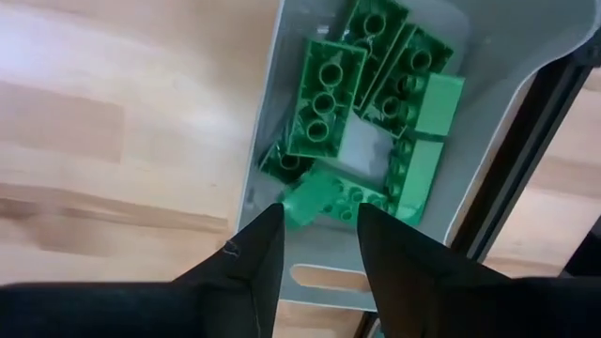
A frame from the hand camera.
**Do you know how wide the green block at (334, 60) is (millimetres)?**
31 mm

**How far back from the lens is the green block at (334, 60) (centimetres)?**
16.5 cm

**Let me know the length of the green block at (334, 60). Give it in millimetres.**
66 mm

